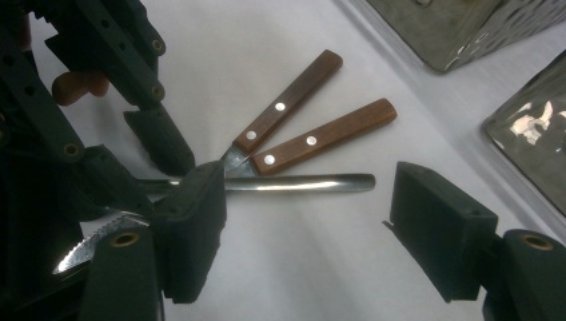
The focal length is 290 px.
- Guess how far the knife handle seen at (374,115) is from the lens.
A: 18.1 centimeters B: 12.9 centimeters
- A
- Planning a pinch grasp on the knife handle seen at (374,115): how wide is it?
A: 1.3 centimeters B: 5.7 centimeters C: 2.8 centimeters
- A
